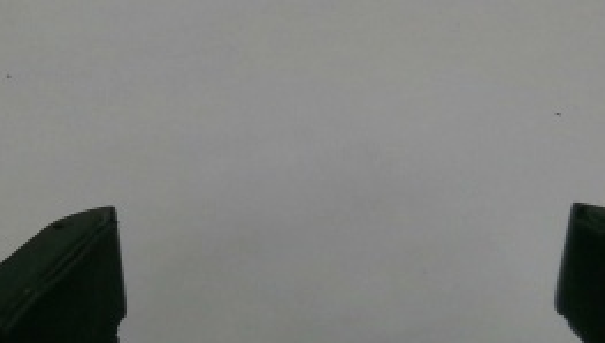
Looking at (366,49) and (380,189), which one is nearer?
(380,189)

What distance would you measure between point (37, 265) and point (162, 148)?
0.14 meters

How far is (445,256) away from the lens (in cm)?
16.3

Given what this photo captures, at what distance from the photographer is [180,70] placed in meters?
0.24

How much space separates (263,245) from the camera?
16.7cm

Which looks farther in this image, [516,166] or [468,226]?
[516,166]

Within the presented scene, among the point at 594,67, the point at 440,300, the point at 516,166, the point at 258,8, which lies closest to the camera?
the point at 440,300

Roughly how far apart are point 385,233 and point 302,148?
0.169 ft

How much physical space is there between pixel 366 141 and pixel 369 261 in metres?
0.06

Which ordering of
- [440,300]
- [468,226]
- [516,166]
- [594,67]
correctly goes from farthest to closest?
[594,67] → [516,166] → [468,226] → [440,300]

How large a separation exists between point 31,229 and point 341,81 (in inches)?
5.61

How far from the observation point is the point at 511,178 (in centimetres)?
18.8

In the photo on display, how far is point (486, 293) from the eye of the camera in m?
0.15

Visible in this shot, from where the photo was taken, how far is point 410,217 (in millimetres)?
175

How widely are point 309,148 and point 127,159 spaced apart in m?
0.07

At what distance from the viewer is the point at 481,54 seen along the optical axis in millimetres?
247

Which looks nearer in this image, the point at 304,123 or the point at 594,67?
the point at 304,123

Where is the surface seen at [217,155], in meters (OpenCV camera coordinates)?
(-0.034, -0.006, 0.199)

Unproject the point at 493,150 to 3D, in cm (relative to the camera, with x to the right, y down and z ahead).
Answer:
(7.5, -0.8, 19.9)

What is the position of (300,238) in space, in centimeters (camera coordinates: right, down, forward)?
(-0.1, 2.3, 16.9)

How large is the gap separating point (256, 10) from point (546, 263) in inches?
7.77

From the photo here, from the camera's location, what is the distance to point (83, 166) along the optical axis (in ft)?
0.64

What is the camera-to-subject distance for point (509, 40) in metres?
0.26
